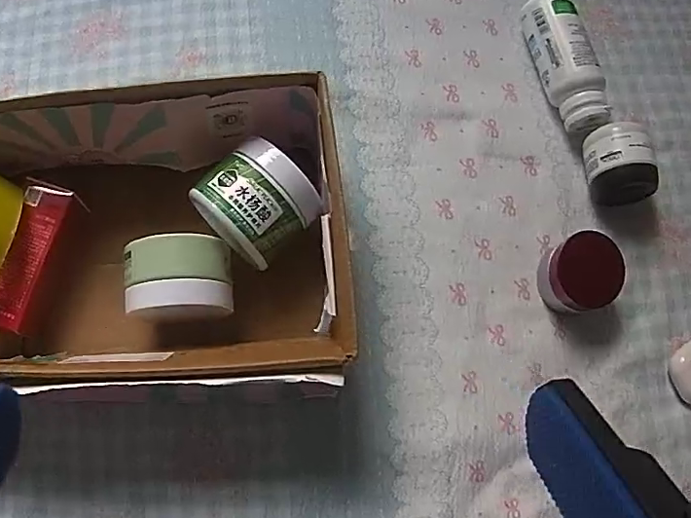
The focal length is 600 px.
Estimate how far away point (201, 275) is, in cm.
34.6
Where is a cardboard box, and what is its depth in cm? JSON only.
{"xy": [95, 363], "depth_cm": 30.5}
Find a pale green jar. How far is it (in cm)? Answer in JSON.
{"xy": [178, 285], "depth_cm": 33.9}
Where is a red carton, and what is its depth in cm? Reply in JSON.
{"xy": [32, 271], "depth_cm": 36.9}
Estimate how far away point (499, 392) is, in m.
0.361
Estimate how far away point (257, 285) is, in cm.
39.3
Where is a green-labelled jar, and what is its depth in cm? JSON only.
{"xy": [256, 198], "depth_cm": 34.7}
